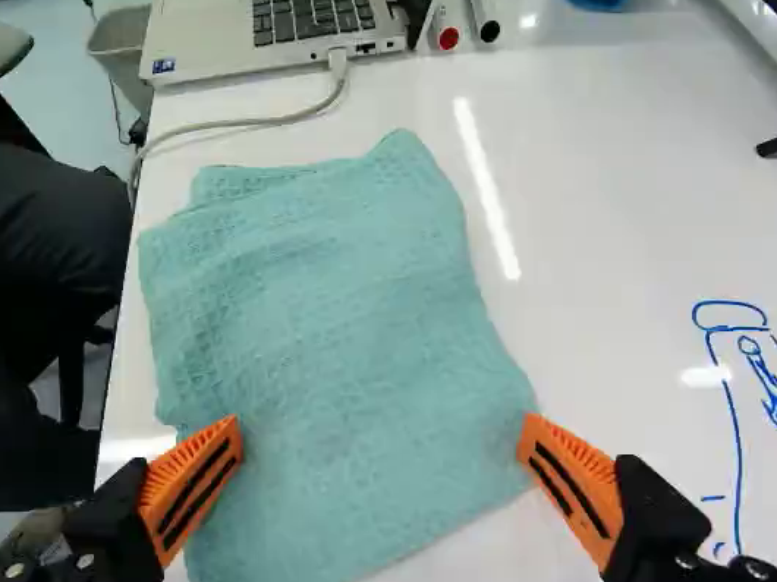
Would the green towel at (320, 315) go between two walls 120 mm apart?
nope
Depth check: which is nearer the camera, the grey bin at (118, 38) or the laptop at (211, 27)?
the laptop
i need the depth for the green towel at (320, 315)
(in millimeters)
184 mm
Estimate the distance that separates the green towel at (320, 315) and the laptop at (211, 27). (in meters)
0.311 m
